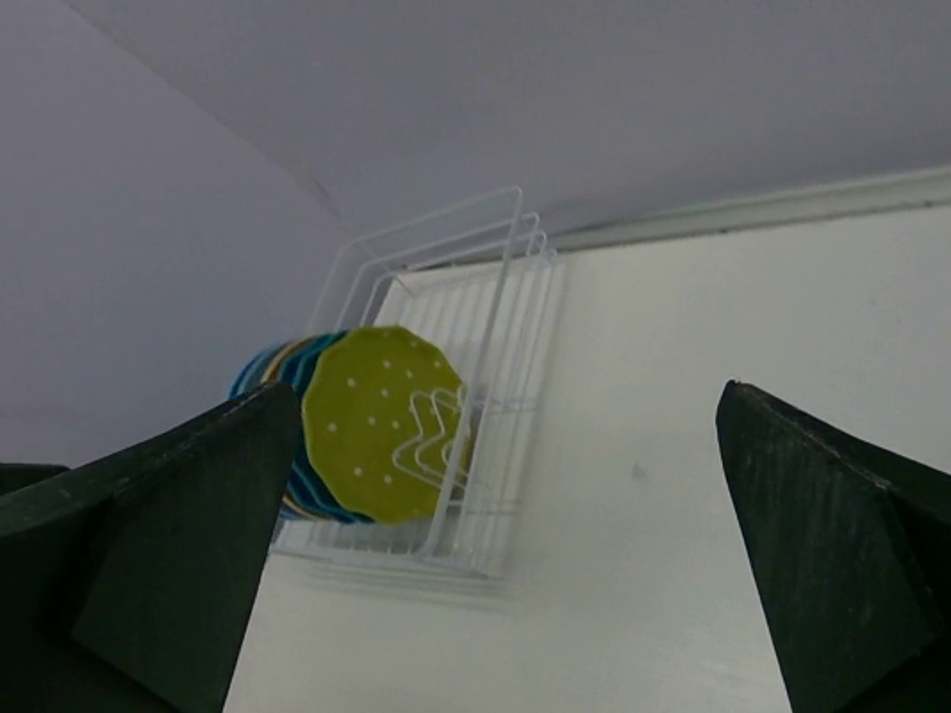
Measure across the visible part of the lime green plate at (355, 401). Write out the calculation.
Real size ≈ 18.7 cm
Edges: (357, 510), (395, 327)
Size in the image = √((395 - 357)² + (510 - 327)²) = 187 px
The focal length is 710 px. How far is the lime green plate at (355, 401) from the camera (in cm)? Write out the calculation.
Depth = focal length · real size / size in the image = 710 · 18.7 / 187 = 71.0 cm
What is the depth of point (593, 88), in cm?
64.6
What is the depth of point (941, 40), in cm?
49.9
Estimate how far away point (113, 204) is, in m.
0.796
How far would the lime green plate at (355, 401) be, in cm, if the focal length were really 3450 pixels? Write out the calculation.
Depth = focal length · real size / size in the image = 3450 · 18.7 / 187 = 345.0 cm
